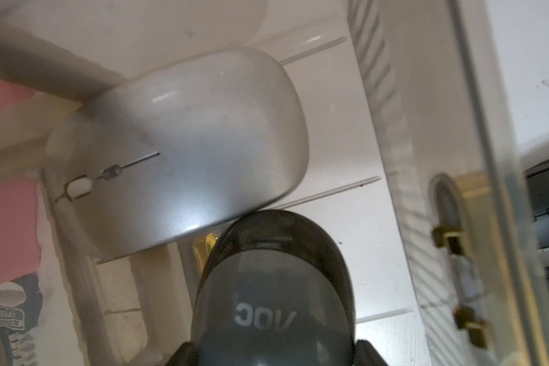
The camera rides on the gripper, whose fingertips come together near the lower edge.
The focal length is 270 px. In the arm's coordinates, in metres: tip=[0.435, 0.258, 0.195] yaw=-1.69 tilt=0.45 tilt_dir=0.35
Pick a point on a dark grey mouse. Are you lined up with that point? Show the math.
Dark grey mouse: at (273, 328)
Where the gripper would land: (271, 360)
Gap right in the image ~ 0.002 m
Gap up in the image ~ 0.015 m
Image right, in the arm's axes = (cos(yaw), sin(yaw)) = (cos(-1.69), sin(-1.69)) = (-0.119, -0.993)
Image up, in the arm's axes = (-sin(yaw), cos(yaw)) = (0.993, -0.119)
Move = gap right * image right + gap up * image up = 0.002 * (-0.119, -0.993) + 0.015 * (0.993, -0.119) = (0.015, -0.004) m
New position = tip + move = (0.435, 0.258) + (0.015, -0.004) = (0.450, 0.254) m
Length of the move = sqrt(0.015**2 + (-0.004)**2) = 0.016 m
Lined up (within 0.02 m)? 0.016 < 0.02, so yes
